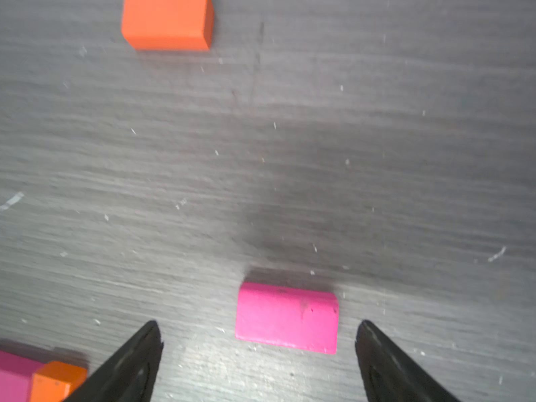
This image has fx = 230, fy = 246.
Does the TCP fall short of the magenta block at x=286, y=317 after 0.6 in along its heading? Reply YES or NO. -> YES
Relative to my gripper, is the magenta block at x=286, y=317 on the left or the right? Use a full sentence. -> In the photo, the magenta block at x=286, y=317 is found to the right of the gripper.
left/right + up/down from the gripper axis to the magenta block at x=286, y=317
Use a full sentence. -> Move the gripper 0.5 in to the right and 1.0 in down.
